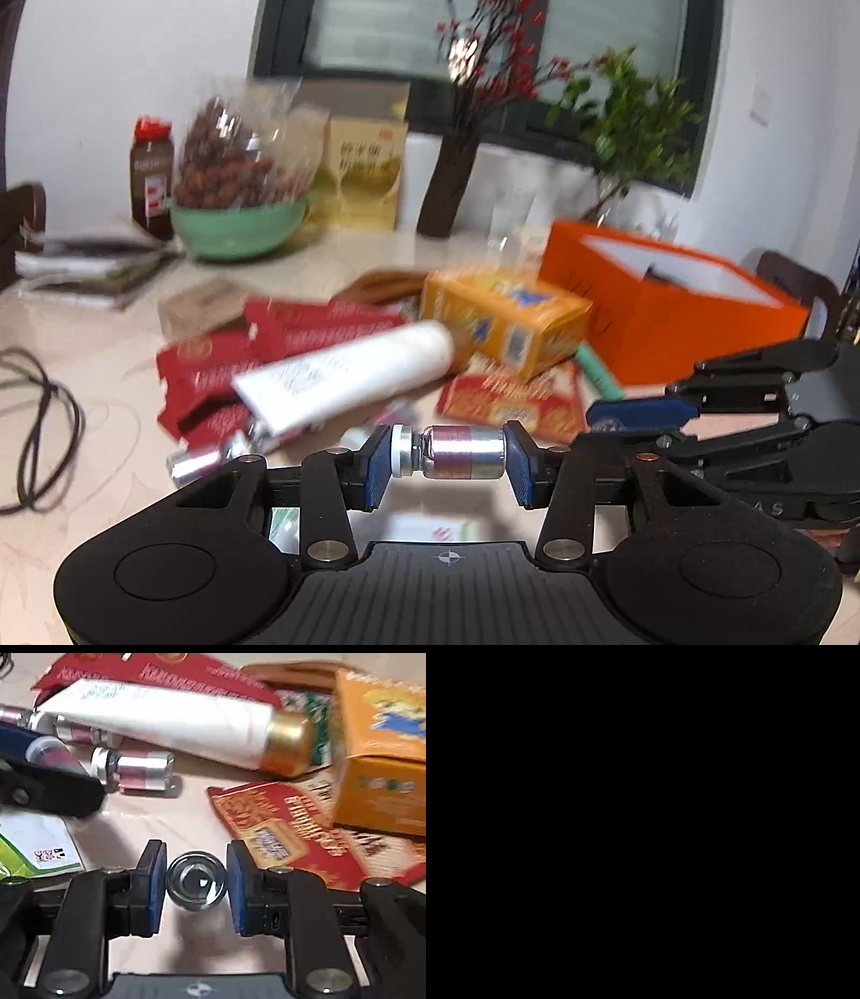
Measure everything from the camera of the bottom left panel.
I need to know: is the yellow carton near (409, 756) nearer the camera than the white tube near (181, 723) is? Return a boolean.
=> true
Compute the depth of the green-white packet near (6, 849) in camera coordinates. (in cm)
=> 20.2 cm
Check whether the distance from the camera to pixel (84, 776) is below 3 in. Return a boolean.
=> false
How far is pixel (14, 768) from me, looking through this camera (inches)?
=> 5.4 in
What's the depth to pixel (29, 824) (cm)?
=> 21.7 cm
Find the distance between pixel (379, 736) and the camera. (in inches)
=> 8.2 in
